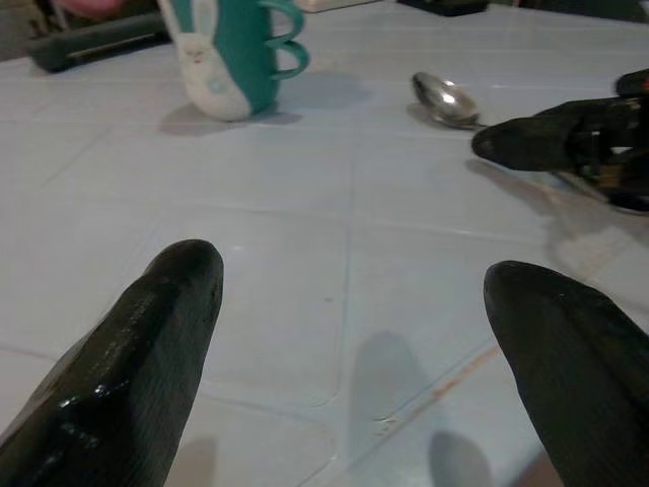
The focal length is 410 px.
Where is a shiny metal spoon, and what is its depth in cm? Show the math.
Pixel: (449, 106)
Endpoints: (434, 119), (460, 88)
Size in pixels = sqrt((460 - 434)^2 + (119 - 88)^2) = 40 px
Physical size: about 2.9 cm
Depth = focal length * physical size / size in pixels = 410 * 2.9 / 40 = 29.7 cm
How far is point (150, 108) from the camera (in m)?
0.381
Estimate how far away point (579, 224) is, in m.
0.211
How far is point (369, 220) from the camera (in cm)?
22.4
